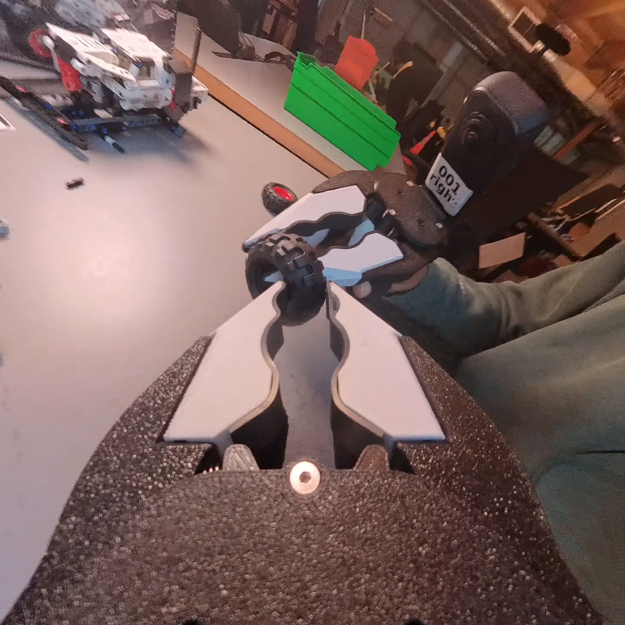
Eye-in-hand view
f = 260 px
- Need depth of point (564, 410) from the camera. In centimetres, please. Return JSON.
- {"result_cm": 21}
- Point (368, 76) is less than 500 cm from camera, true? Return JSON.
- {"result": true}
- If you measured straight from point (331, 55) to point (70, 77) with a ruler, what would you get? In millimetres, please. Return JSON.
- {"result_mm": 4762}
